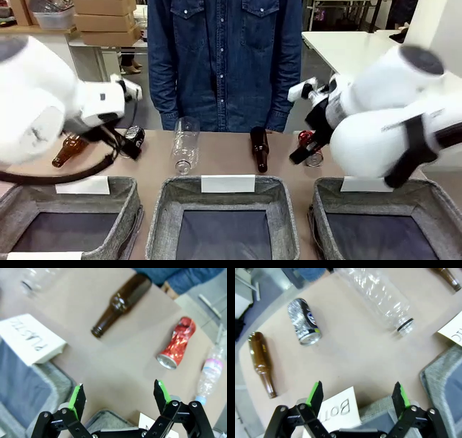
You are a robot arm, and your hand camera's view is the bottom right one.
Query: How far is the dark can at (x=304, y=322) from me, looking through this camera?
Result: The dark can at (x=304, y=322) sits about 24.5 centimetres away.
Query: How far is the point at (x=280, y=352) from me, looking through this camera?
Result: The point at (x=280, y=352) sits about 29.5 centimetres away.
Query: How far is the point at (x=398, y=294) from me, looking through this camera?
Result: The point at (x=398, y=294) sits about 24.7 centimetres away.
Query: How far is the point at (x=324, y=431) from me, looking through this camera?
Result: The point at (x=324, y=431) sits about 7.4 centimetres away.
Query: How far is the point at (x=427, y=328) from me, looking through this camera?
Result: The point at (x=427, y=328) sits about 22.9 centimetres away.
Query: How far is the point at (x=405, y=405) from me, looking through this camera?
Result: The point at (x=405, y=405) sits about 9.6 centimetres away.
